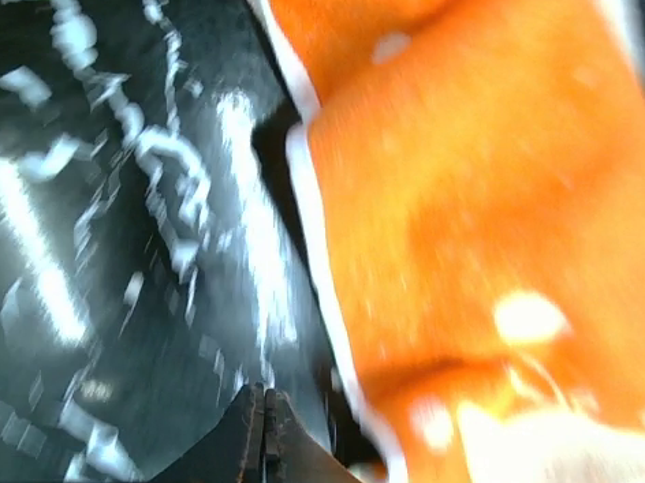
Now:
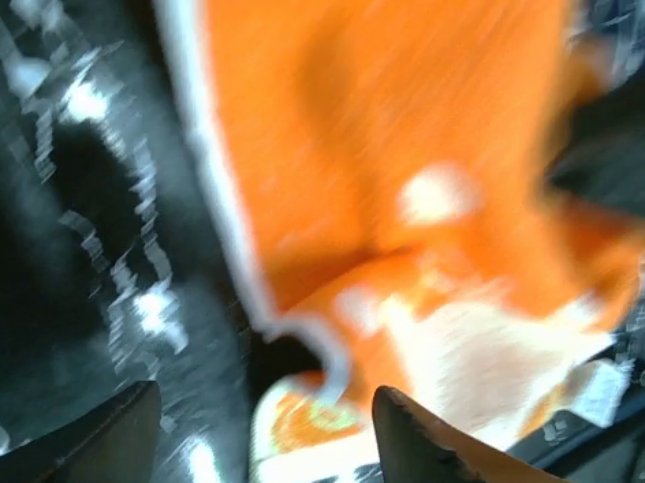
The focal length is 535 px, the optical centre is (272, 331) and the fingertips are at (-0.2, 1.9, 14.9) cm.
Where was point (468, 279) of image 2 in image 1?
[549, 390]
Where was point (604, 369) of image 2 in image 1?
out of view
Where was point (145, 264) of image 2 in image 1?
[258, 375]
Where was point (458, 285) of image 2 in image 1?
[539, 396]
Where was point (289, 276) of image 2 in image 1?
[378, 380]
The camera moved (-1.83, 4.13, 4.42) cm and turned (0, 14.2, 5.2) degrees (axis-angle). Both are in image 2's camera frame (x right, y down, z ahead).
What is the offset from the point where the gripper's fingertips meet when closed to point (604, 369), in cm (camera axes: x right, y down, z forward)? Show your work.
Match in image 1: out of view, so can't triangulate
Estimated depth ≈ 29.3 cm
Right of the camera ≈ 18.4 cm
Down from the camera ≈ 2.1 cm
Offset = (right, down, depth) - fingertips = (18.4, 2.1, 29.3) - (-0.2, 1.9, 14.9) = (18.6, 0.2, 14.4) cm
Between the fingers? no
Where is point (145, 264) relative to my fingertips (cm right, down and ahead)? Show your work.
Match in image 1: (258, 375)
Lens distortion: small
Corrected for the turn = (258, 375) rotated by (0, -14.2, -5.2) degrees = (126, 384)
Parallax in y = 384 - 264 = 120 px
Pixels from centre = 384 - 331 = 53 px
Depth = (focal length * move down - pixels from centre * move ahead) / parallax = (535 * 4.13 - 53 * 4.42) / 120 = (2209.55 - 234.26) / 120 = 1975.29 / 120 = 16.5 cm
Right of the camera = (x - centre x) * depth / focal length = (145 - 272) * 16.5 / 535 = -3.9 cm
Down from the camera = (y - centre y) * depth / focal length = (264 - 331) * 16.5 / 535 = -2.1 cm
Offset = (right, down, depth) - fingertips = (-3.9, -2.1, 16.5) - (-0.2, 1.9, 14.9) = (-3.7, -4.0, 1.6) cm
Between the fingers? no
